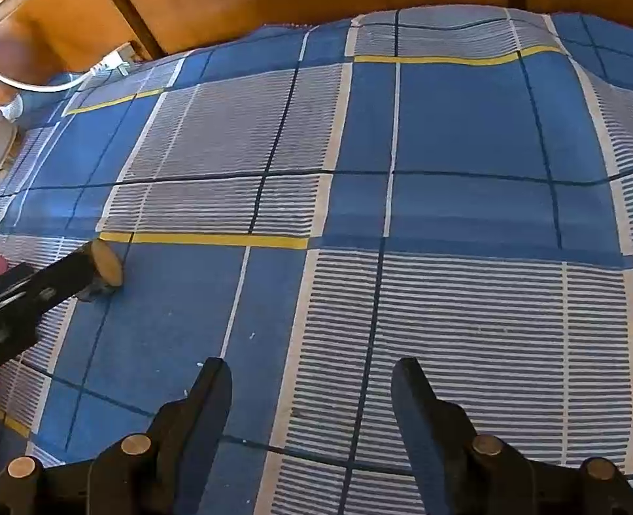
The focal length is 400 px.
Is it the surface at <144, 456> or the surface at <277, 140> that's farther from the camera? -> the surface at <277, 140>
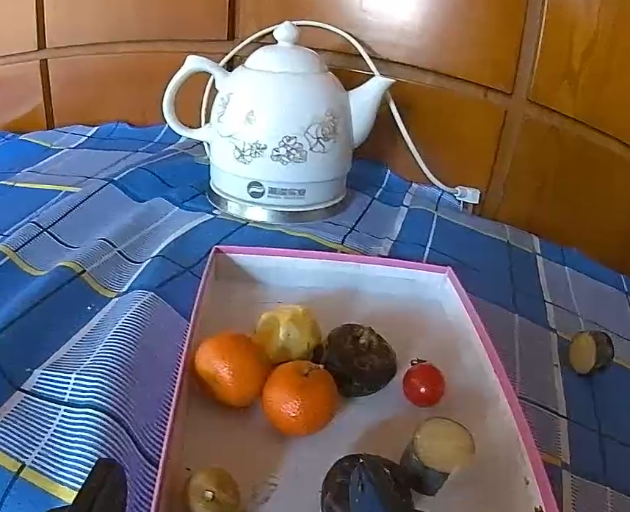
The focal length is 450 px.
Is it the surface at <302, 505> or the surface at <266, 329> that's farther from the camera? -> the surface at <266, 329>
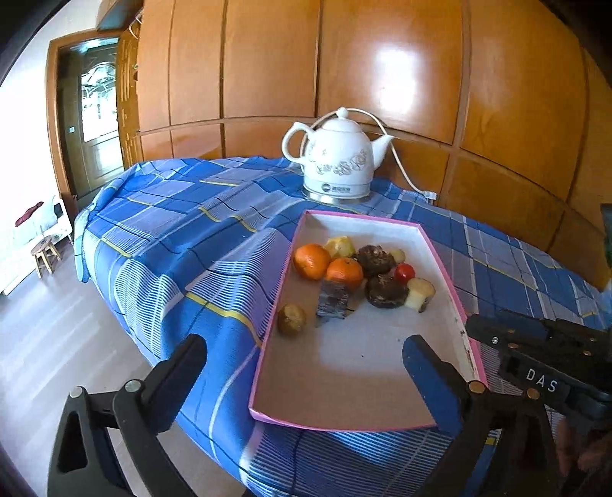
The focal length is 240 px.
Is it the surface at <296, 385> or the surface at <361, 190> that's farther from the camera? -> the surface at <361, 190>
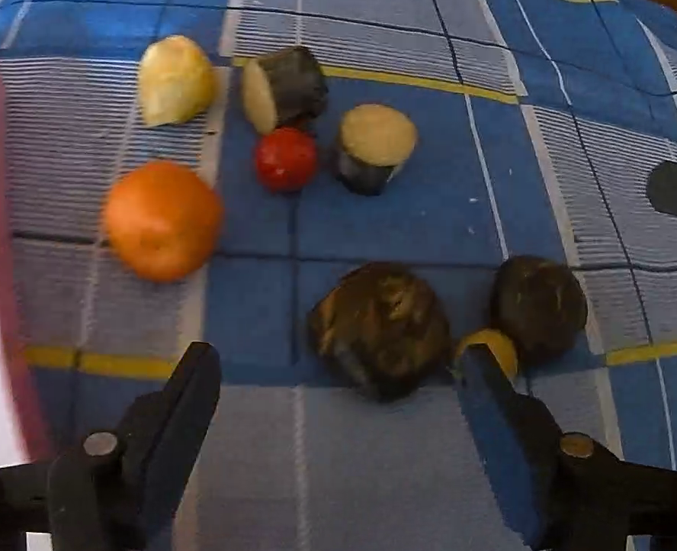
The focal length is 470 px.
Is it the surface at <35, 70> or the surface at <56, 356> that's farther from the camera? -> the surface at <35, 70>
